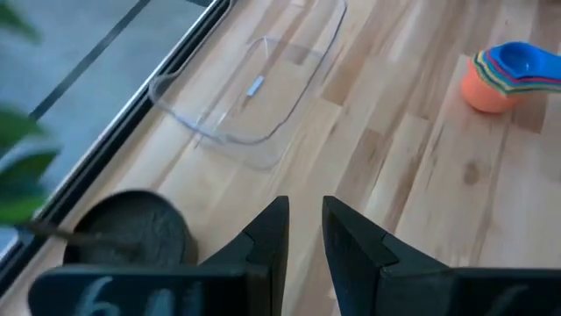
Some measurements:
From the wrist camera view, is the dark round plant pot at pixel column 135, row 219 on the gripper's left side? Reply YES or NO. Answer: YES.
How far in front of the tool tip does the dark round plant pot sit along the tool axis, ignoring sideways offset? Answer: 0.162 m.
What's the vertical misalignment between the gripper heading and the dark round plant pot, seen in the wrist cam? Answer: Down 0.105 m.
